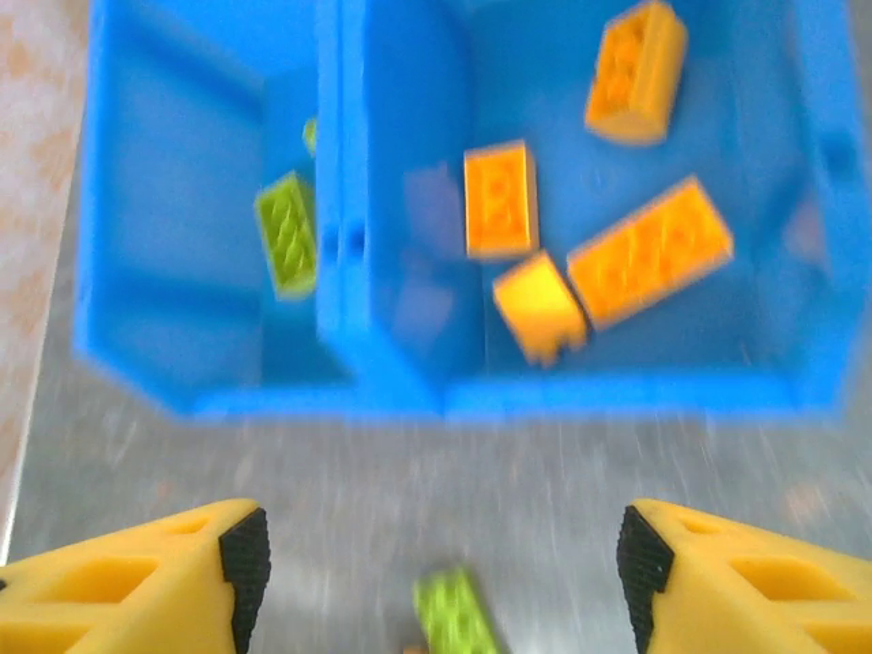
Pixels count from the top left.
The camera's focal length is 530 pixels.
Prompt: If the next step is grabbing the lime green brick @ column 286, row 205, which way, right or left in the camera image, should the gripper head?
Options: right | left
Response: left

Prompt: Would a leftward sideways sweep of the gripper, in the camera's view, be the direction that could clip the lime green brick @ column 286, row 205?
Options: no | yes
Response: yes

